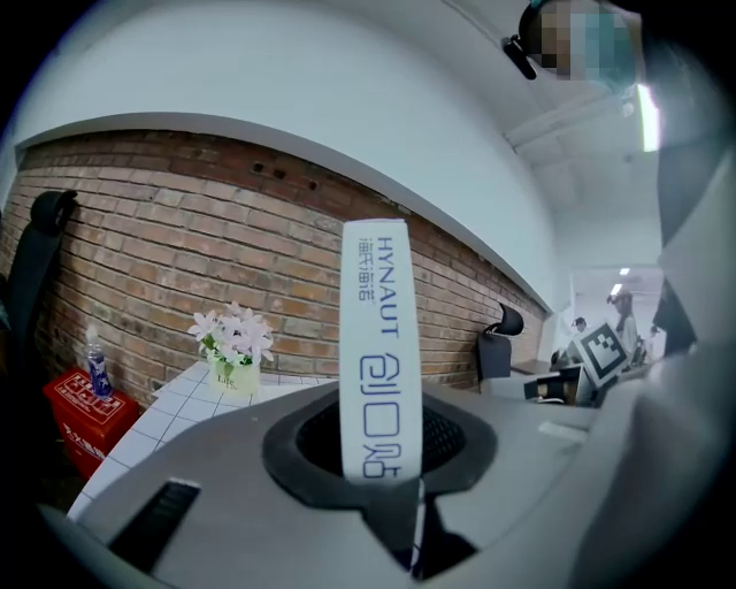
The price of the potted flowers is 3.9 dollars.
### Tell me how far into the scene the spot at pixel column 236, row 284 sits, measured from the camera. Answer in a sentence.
The spot at pixel column 236, row 284 sits about 434 mm away.

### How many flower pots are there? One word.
One

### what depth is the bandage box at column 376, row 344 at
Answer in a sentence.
The bandage box at column 376, row 344 sits about 66 mm away.

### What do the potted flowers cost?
3.9 dollars

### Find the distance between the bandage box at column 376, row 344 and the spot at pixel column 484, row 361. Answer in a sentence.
My estimate is 975 mm.

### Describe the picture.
A fisheye view shows a white box with Chinese text held upright in front of a gripper, with a pot of flowers, a red box and a brick wall behind it.

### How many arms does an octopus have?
Eight arms

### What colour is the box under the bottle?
The box under the bottle is red.

